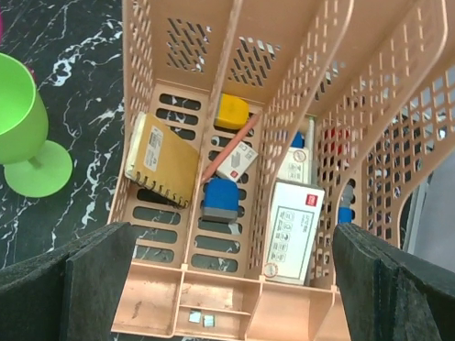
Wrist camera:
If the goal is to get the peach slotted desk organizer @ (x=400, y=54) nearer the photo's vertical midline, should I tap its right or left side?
Right
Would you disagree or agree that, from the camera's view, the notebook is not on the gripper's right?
Agree
